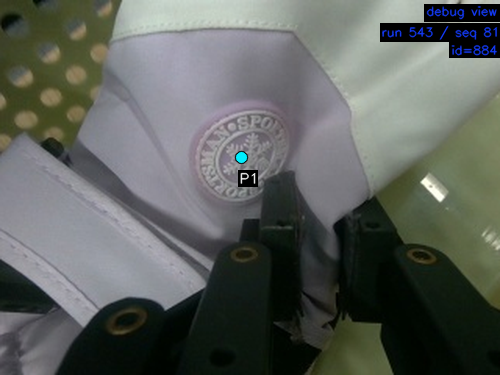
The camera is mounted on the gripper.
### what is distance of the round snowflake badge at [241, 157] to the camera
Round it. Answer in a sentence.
The camera is separated from the round snowflake badge at [241, 157] by 0.09 m.

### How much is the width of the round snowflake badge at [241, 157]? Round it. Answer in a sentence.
The round snowflake badge at [241, 157] measures 0.03 m across.

